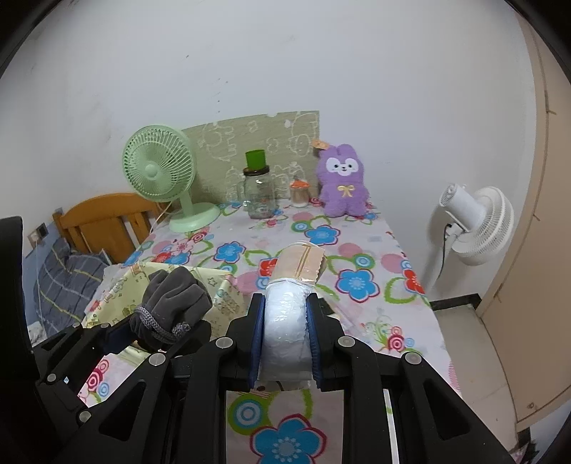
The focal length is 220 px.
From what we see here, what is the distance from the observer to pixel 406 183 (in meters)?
0.659

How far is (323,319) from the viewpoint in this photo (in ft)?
0.304

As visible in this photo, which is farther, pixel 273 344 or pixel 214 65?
pixel 214 65

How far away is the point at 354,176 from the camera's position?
559 millimetres

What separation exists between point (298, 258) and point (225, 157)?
64.1 centimetres

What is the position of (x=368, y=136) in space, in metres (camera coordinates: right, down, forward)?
(0.265, -0.336, 0.588)

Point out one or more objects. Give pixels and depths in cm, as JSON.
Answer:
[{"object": "floral-cloth table", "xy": [357, 250], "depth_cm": 45.6}, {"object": "white plastic-wrapped pack", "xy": [286, 321], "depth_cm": 9.8}, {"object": "basket", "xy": [228, 303], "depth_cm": 27.2}]

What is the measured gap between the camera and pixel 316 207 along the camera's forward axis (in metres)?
0.641

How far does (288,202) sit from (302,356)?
63.2 centimetres

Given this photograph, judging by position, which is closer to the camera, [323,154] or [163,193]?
[163,193]

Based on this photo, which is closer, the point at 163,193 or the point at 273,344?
the point at 273,344

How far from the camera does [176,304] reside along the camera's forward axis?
119 mm

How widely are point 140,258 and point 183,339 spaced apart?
1.712 feet

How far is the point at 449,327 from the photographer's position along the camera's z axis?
0.935 meters

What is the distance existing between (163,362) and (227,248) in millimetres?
457

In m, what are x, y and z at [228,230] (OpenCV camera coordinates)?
(-0.149, -0.040, 0.583)

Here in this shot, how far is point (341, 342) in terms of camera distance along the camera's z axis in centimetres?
7.6

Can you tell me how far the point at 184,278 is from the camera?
13.3cm
